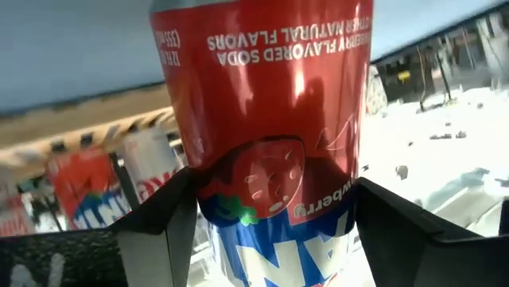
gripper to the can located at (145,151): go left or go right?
left

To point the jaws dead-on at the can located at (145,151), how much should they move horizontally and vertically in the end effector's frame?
left: 189 millimeters / down: 101 millimeters

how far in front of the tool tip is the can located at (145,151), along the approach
291 millimeters

